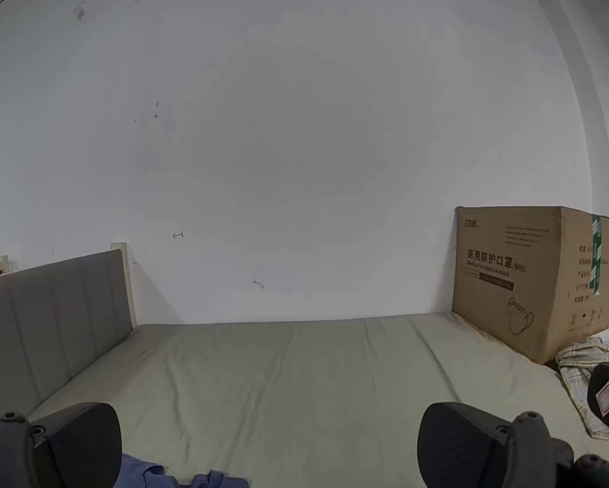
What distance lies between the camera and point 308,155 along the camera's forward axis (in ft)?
3.690

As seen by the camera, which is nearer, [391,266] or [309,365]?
[309,365]

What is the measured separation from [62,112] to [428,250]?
6.322ft

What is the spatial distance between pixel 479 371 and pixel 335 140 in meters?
0.990

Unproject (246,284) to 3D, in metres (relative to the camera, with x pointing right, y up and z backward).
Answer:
(-0.241, -0.166, -1.135)

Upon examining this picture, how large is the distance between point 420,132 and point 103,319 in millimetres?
1511

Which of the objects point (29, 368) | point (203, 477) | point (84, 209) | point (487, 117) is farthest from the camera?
point (487, 117)

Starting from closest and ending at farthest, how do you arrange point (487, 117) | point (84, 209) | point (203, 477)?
point (203, 477)
point (84, 209)
point (487, 117)

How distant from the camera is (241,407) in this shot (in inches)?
21.75

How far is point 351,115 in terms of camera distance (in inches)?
44.40

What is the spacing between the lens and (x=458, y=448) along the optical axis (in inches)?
2.36

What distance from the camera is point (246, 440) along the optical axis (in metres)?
0.444

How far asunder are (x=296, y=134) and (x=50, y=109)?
131.0 centimetres

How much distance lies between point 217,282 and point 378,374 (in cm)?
73.5

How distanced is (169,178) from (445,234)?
1.242 meters

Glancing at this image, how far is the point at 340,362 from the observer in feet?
2.580

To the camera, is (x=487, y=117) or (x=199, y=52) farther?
(x=487, y=117)

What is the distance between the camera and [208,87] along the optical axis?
1.056 m

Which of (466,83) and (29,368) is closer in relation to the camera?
(29,368)

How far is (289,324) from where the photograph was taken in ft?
3.662

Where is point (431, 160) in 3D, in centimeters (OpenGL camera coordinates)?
(58.1, 38.7, -118.1)

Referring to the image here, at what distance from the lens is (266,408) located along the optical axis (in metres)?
0.557

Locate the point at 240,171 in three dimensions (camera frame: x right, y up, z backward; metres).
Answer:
(-0.254, 0.299, -1.100)
